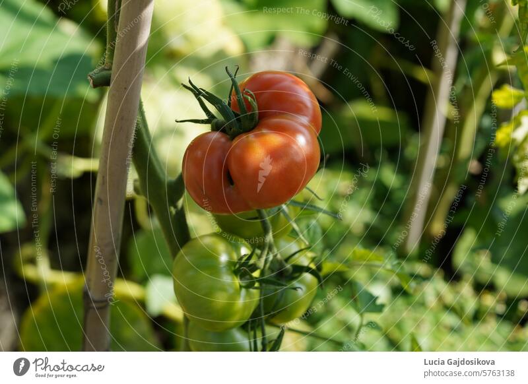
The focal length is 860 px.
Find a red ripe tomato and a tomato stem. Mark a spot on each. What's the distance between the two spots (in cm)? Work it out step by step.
Red ripe tomato: pixel (259, 151), depth ≈ 48.6 cm
Tomato stem: pixel (225, 109), depth ≈ 48.7 cm
Offset in the image plane ≈ 3.1 cm
Depth offset = 48.7 - 48.6 = 0.1 cm
Total distance = √(offset in the image plane² + depth offset²) = √(3.1² + 0.1²) = 3.1 cm
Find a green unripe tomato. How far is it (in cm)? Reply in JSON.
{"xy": [212, 284], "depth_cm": 52.6}
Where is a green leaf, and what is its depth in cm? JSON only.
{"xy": [68, 324], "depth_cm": 86.6}
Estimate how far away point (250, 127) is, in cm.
50.4
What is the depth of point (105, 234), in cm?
56.6
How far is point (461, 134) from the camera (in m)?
1.07
